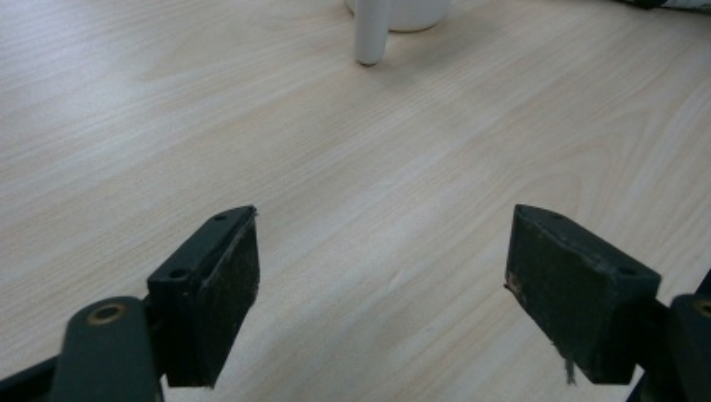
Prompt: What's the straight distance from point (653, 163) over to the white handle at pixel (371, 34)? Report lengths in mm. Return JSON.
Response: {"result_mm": 160}

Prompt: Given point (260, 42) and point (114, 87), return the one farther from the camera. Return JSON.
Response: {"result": "point (260, 42)"}

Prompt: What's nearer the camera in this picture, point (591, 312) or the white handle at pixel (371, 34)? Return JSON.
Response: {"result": "point (591, 312)"}

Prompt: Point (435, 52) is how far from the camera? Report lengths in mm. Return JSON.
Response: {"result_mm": 222}

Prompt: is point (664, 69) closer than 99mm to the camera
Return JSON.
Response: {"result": false}

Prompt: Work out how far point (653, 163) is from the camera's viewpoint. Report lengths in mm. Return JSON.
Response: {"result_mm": 185}

